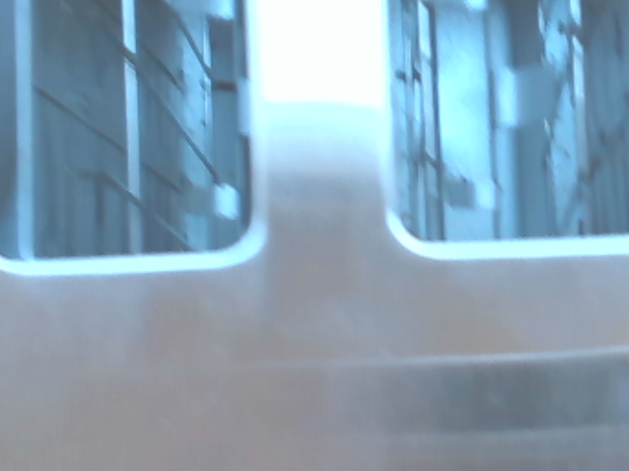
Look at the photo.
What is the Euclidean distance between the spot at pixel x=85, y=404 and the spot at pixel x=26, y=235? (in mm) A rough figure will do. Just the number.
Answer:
30
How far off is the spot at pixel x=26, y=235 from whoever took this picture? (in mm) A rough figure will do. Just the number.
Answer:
166
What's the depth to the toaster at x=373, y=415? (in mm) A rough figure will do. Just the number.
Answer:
147
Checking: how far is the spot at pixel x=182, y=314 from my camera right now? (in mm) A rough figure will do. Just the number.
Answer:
151
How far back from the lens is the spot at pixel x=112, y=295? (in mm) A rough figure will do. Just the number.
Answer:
152
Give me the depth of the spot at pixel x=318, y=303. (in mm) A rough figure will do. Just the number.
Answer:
149
